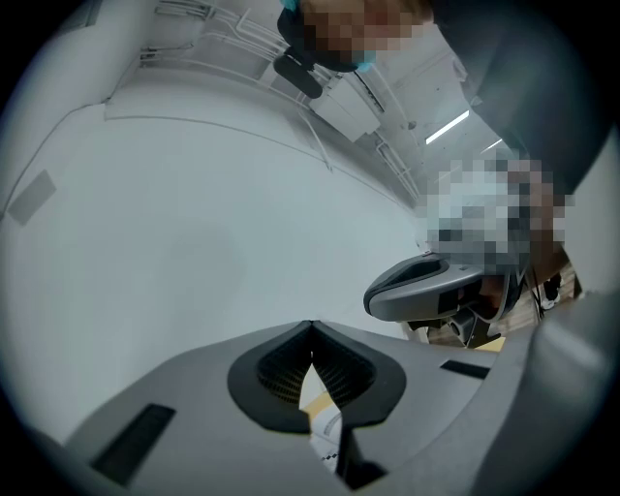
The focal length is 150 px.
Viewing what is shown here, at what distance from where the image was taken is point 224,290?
15.62 inches

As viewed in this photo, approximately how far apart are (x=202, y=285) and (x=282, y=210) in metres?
0.47

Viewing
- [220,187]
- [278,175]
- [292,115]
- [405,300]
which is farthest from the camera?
[292,115]

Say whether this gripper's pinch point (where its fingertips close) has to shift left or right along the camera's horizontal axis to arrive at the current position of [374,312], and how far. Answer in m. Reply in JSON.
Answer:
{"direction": "right", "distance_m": 0.046}

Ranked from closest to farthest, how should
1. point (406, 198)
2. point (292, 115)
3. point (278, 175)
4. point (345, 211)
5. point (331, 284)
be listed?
1. point (331, 284)
2. point (278, 175)
3. point (345, 211)
4. point (292, 115)
5. point (406, 198)

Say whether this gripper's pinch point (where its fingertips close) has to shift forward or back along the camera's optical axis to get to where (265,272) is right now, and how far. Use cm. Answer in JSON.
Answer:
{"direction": "forward", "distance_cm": 39.7}

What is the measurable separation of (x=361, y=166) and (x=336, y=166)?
3.762ft

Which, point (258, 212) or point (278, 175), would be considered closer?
point (258, 212)

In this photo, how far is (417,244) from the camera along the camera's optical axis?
103.29 inches

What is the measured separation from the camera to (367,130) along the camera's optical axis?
174.0 cm

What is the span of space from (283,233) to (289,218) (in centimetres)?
10.3

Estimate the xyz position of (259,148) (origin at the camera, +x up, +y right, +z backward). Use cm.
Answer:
(61.5, -31.9, -77.0)

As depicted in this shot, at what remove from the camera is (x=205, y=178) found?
0.49 meters

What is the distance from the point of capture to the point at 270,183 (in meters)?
0.71

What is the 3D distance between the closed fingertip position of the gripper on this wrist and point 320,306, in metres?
0.52

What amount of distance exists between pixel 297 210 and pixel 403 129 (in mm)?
3573

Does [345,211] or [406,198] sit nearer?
[345,211]

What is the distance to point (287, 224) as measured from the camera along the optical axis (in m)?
0.67

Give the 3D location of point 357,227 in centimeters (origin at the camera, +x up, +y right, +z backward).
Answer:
(16.8, 37.0, -111.3)

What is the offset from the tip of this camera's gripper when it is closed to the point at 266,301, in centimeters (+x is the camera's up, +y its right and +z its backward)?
(-12.7, -15.6, -35.4)

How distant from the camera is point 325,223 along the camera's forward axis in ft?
2.82

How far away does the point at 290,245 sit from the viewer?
626 mm

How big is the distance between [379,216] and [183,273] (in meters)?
1.77

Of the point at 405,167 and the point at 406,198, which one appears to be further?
the point at 406,198

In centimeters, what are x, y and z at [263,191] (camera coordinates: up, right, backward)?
(27.5, -22.6, -65.9)

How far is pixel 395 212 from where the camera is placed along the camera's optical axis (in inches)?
93.56

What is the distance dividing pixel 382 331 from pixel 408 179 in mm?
4092
